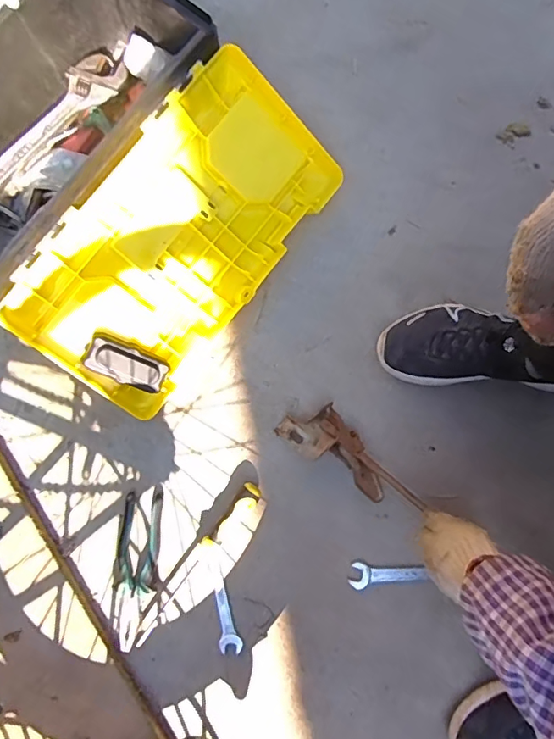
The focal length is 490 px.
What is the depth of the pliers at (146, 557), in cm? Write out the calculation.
Edges: (128, 492), (121, 608)
Physical span parallel to the image plane ≈ 15.2 cm
Apparent span = √((128 - 121)² + (608 - 492)²) = 116 px
Distance from the camera = focal length · physical span / apparent span = 490 · 15.2 / 116 = 64.2 cm
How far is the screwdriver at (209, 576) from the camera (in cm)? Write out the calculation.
Edges: (249, 481), (221, 651)
Physical span parallel to the image plane ≈ 22.8 cm
Apparent span = √((249 - 221)² + (651 - 481)²) = 172 px
Distance from the camera = focal length · physical span / apparent span = 490 · 22.8 / 172 = 65.0 cm
